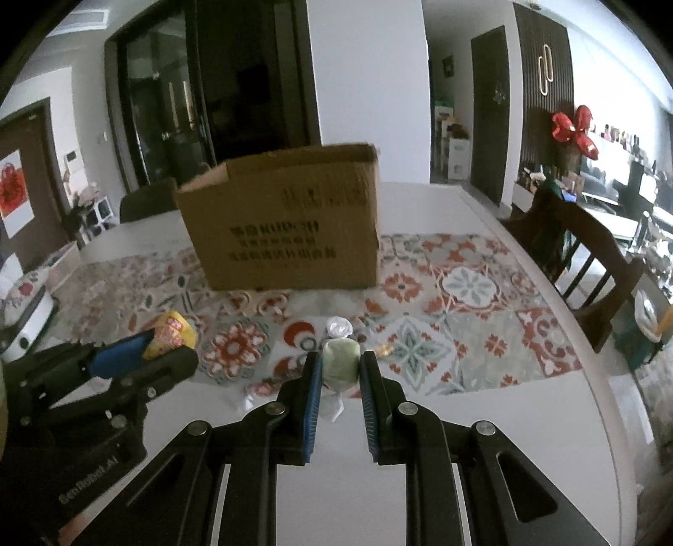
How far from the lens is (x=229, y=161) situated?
0.352 metres

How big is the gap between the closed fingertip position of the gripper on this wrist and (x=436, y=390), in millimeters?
121

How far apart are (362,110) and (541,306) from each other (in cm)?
129.3

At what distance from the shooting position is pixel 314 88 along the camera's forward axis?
41.18 inches

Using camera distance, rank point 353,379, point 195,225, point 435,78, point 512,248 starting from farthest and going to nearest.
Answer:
point 435,78 → point 512,248 → point 195,225 → point 353,379

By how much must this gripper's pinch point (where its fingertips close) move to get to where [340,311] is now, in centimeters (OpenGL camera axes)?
(-0.1, 1.2, -16.2)

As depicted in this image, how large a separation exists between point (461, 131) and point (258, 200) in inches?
147.93

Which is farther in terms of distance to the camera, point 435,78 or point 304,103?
point 435,78

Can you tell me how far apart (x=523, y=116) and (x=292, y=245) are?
2.566 metres

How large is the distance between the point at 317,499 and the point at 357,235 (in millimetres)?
244

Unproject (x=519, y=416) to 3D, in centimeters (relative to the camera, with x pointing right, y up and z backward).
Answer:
(15.5, -11.0, -16.5)

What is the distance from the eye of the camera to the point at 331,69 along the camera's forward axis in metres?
0.969

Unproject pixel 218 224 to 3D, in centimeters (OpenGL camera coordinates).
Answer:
(-14.1, 7.5, -26.9)

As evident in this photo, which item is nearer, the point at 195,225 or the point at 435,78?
the point at 195,225

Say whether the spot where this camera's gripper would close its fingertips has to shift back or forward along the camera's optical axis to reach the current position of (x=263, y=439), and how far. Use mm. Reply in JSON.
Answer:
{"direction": "back", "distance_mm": 66}

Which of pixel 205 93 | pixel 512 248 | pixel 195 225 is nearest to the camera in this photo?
pixel 195 225

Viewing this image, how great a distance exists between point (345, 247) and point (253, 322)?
0.135m

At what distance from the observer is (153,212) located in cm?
75.4

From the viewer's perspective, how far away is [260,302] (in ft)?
1.027

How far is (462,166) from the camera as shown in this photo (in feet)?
9.657

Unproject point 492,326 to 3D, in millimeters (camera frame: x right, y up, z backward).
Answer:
(167, -41, -249)

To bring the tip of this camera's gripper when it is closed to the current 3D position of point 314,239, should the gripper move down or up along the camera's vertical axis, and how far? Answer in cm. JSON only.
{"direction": "up", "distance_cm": 9.0}

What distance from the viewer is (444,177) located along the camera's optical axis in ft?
10.184

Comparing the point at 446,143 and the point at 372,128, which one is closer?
the point at 372,128

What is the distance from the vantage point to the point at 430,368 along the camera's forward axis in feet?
0.724

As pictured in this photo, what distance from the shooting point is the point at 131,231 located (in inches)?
26.31

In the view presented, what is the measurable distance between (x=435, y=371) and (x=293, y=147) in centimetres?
157.7
